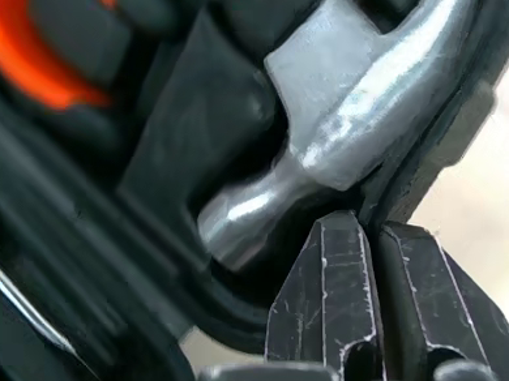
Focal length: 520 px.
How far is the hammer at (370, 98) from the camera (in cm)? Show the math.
Physical span ≈ 2.6 cm
Endpoints: (297, 29), (414, 139)
Span in the image = sqrt((414 - 297)^2 + (139 - 29)^2) = 161 px
Distance = focal length * physical span / span in the image = 520 * 2.6 / 161 = 8.4 cm
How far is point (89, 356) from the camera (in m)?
0.10
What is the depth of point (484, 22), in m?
0.08
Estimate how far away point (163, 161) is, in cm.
10.2
